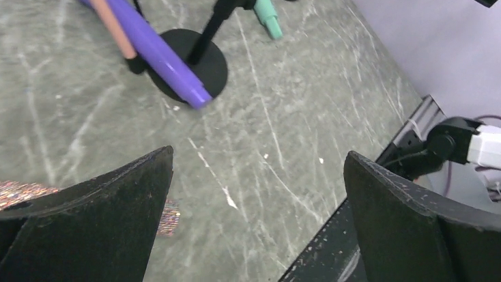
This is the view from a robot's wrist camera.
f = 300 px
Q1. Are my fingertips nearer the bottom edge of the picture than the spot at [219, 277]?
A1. no

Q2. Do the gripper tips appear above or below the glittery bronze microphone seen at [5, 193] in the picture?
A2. above

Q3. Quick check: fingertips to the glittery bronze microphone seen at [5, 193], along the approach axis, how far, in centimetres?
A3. 2.0cm

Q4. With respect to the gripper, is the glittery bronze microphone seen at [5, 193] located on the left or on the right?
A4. left

